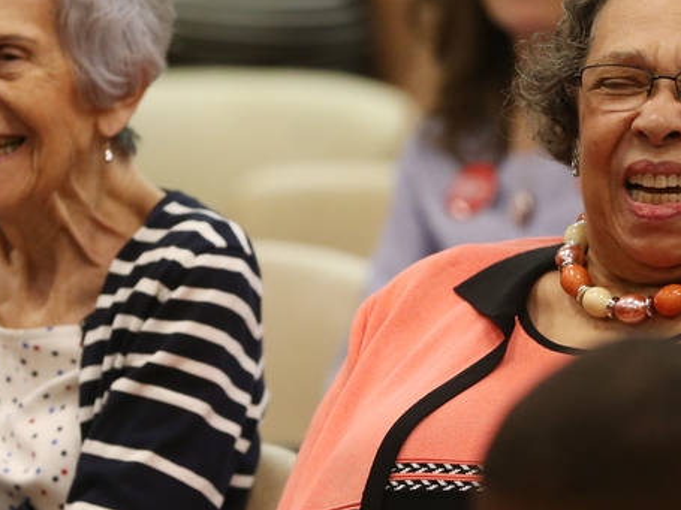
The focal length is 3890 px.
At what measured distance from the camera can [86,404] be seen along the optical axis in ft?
16.5

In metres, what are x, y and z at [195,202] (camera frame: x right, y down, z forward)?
(-0.20, -0.07, 5.31)

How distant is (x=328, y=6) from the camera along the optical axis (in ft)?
32.5

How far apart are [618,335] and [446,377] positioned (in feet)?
0.67

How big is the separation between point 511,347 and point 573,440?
1.68 meters

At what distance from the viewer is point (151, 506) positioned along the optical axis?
4.81 metres

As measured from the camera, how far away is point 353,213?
25.6 ft

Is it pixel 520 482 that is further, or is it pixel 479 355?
pixel 479 355

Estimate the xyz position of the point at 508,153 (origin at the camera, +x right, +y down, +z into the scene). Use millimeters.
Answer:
(306, -186, 7100)

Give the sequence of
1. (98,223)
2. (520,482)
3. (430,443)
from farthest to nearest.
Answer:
(98,223) > (430,443) > (520,482)

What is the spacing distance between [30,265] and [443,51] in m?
2.18

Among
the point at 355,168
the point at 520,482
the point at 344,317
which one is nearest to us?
the point at 520,482

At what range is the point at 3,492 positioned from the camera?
5.13 meters

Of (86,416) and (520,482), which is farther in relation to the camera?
(86,416)

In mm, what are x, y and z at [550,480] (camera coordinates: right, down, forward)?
(153, 165, 2842)

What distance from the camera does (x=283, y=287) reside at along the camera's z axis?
656 centimetres

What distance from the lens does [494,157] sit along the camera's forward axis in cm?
709

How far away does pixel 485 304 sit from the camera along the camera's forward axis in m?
4.59

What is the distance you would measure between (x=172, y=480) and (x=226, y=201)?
3.75 meters

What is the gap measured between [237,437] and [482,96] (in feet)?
7.83

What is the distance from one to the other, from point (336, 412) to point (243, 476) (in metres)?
0.49

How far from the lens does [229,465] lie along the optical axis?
4958mm

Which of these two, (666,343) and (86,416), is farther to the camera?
(86,416)
